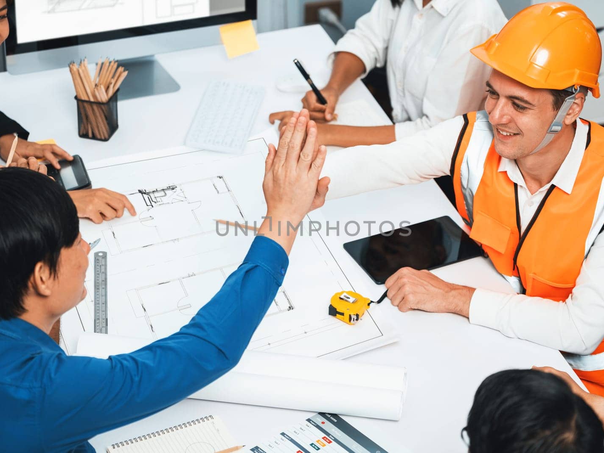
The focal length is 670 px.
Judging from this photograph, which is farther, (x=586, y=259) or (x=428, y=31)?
(x=428, y=31)

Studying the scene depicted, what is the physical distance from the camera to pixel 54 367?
31.9 inches

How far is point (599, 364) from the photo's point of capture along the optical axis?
53.6 inches

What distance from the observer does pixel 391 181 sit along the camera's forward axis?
1.49m

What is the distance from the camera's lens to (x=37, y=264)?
0.81 metres

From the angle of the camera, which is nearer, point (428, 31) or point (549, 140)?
point (549, 140)

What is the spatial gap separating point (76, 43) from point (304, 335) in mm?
1050

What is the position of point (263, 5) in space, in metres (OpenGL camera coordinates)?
(-0.15, 0.88, -2.68)

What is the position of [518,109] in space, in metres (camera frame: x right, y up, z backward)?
(0.42, 0.23, -1.30)

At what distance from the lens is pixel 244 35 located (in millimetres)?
1917

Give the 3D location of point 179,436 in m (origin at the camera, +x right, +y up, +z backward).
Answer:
(-0.18, -0.31, -1.00)

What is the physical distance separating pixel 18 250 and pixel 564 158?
1.03 meters

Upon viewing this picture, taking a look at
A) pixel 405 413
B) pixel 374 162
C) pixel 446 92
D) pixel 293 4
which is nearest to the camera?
pixel 405 413

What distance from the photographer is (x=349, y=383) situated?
104 centimetres

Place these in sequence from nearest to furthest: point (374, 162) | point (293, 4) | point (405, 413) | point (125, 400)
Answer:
point (125, 400), point (405, 413), point (374, 162), point (293, 4)

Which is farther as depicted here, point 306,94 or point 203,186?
point 306,94

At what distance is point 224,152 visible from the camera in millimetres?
1604

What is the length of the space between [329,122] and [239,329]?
0.97 metres

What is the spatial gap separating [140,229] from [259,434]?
55 cm

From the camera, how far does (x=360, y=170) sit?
146cm

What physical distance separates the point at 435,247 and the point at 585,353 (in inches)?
13.7

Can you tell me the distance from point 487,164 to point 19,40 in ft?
3.84

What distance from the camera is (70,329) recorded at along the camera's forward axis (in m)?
1.18
